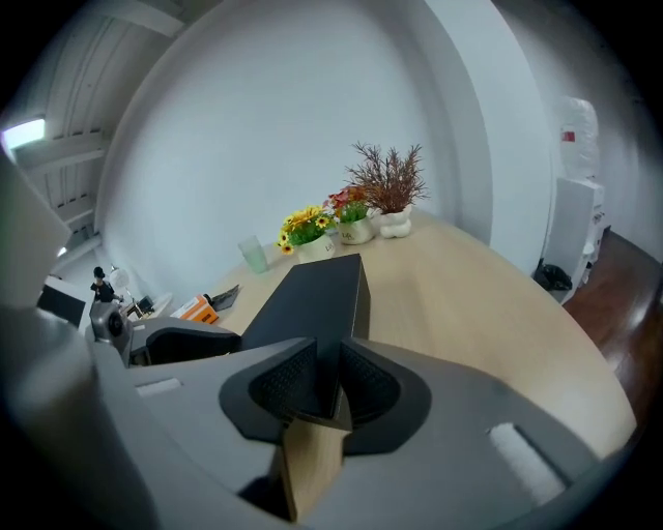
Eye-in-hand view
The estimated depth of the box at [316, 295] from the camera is 18 cm.
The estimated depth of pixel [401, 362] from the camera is 6 cm.
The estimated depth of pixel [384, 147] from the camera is 67 cm.
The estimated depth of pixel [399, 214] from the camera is 43 cm.
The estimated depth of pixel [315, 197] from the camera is 82 cm.
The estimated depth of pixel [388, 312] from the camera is 25 cm.
